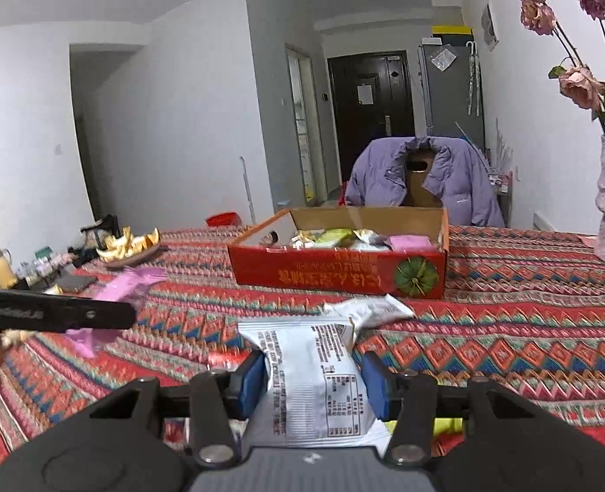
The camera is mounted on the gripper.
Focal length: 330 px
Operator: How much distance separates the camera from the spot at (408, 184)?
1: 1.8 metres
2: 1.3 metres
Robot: 2
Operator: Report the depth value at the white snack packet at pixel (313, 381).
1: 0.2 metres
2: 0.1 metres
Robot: 2
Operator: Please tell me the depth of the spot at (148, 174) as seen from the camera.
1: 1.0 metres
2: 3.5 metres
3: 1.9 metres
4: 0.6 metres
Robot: 2
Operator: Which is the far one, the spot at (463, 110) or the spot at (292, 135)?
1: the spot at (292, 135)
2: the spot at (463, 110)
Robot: 1
